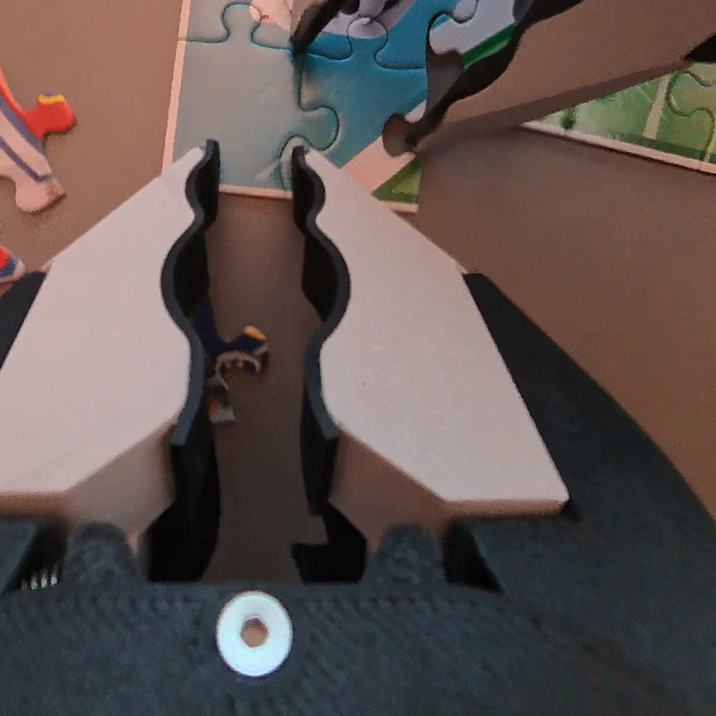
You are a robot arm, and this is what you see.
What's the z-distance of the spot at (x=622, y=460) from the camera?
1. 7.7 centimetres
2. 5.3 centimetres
1.

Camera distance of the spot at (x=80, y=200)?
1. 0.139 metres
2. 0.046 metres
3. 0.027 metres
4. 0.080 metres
1.

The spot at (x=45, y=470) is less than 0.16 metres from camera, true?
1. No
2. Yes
2.

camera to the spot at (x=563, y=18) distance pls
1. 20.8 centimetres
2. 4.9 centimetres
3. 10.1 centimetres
3.

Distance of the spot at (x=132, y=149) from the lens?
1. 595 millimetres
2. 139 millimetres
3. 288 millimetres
2.

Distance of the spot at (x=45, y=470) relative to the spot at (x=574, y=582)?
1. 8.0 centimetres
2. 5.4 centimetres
2.

